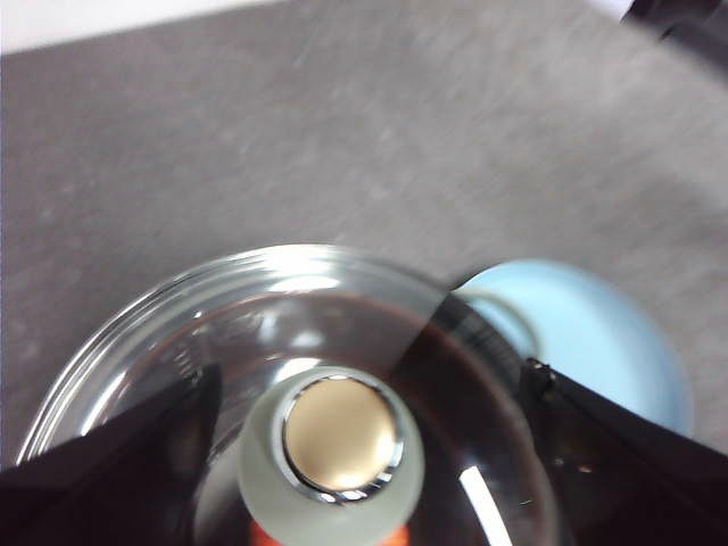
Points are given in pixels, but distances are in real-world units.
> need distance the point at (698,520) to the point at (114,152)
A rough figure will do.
53 centimetres
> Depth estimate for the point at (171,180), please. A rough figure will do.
49 centimetres
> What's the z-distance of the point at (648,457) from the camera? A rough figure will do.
8 centimetres
